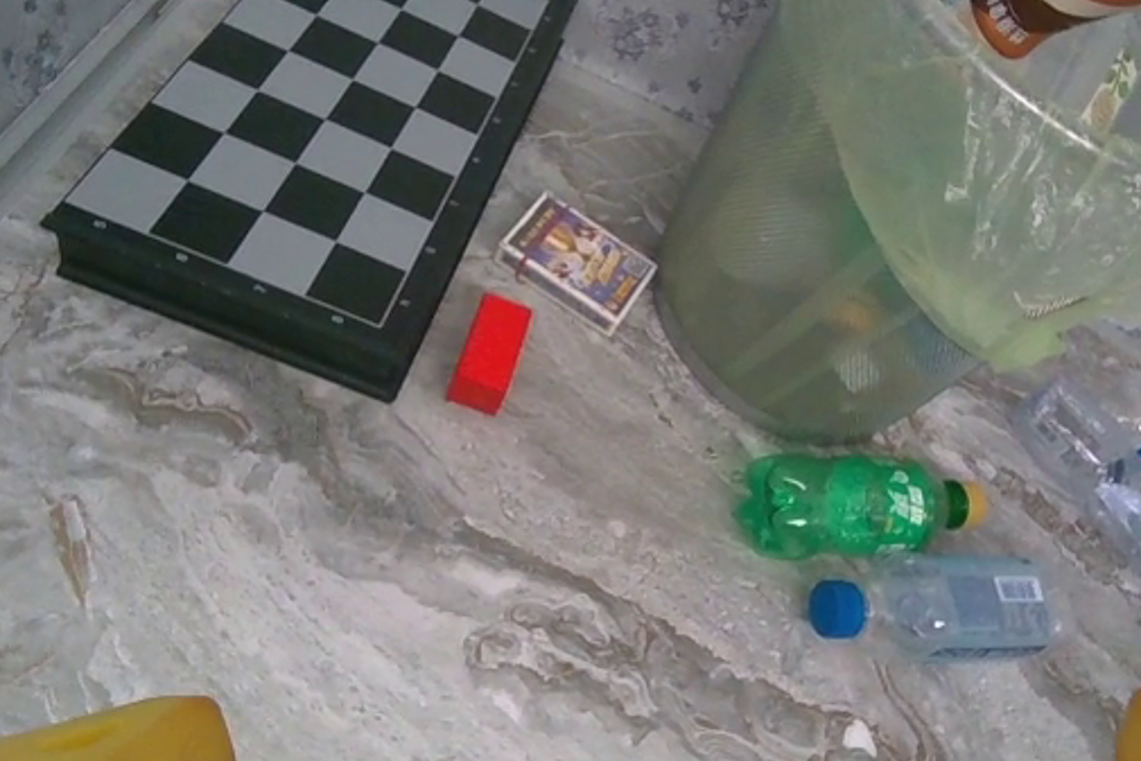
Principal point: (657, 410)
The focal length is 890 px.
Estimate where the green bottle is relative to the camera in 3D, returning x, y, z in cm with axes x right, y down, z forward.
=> 10.9, 5.2, 50.2
